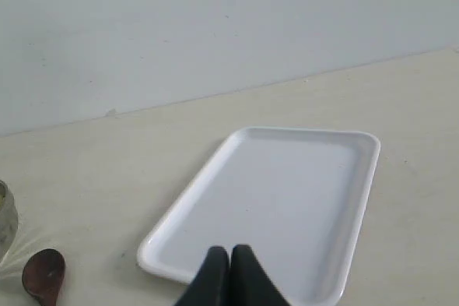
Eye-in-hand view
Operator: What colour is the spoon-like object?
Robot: Dark reddish brown
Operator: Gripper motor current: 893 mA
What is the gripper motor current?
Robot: The gripper motor current is 893 mA.
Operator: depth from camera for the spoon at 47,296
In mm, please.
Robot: 360 millimeters
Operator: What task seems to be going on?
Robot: Possibly moving items to or from a tray
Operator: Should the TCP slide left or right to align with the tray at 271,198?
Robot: right
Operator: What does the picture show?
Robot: A shallow, empty tray sits on a pale surface against a plain wall, with a dark spoon-like object and part of a rounded item at the left and dark gripper tips at the bottom.
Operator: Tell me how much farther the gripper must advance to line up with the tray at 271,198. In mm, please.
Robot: 279 millimeters
